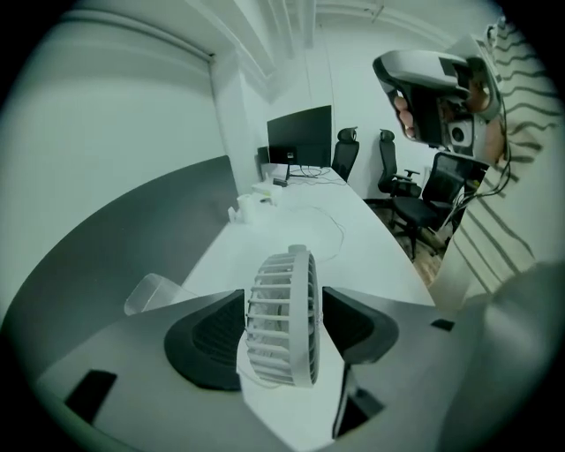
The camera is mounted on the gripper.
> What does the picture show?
A fisheye view from a gripper holding a white slatted object over a long white desk, with a monitor, office chairs and a person in striped clothing holding a device.
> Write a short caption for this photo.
A gripper at work above a white office desk.
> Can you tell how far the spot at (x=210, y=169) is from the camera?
38.0 centimetres
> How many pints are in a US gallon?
There are 8 pints in a US gallon.
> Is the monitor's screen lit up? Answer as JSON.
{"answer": "no"}
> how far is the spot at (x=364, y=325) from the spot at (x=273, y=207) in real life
56.0 centimetres
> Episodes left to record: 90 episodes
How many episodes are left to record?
There are 90 episodes left to record.
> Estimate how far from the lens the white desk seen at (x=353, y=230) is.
39.9 centimetres
